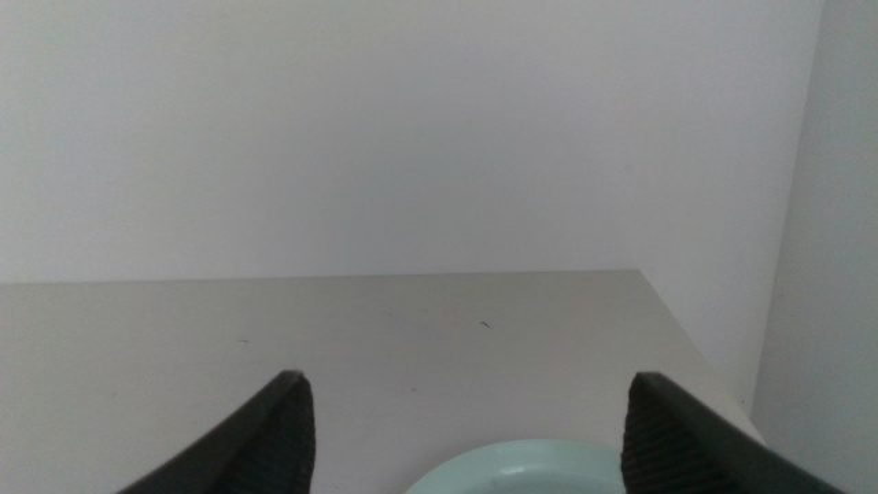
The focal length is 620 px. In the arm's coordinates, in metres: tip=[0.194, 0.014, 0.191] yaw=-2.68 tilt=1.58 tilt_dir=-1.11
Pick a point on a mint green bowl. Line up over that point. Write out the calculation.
Mint green bowl: pixel (550, 471)
Spot straight below the gripper: below the picture
Offset right in the picture ~ 0.054 m
Offset up in the picture ~ 0.199 m
Picture right, in the arm's axes = (cos(yaw), sin(yaw)) = (cos(-2.68), sin(-2.68)) = (-0.895, -0.445)
Picture up, in the arm's axes = (-sin(yaw), cos(yaw)) = (0.445, -0.895)
Move = offset right * picture right + offset up * picture up = 0.054 * (-0.895, -0.445) + 0.199 * (0.445, -0.895) = (0.040, -0.202) m
New position = tip + move = (0.194, 0.014) + (0.040, -0.202) = (0.234, -0.188) m
Distance to move = sqrt(0.040**2 + (-0.202)**2) = 0.206 m
Lined up to begin with (within 0.02 m)? 0.206 >= 0.02, so no
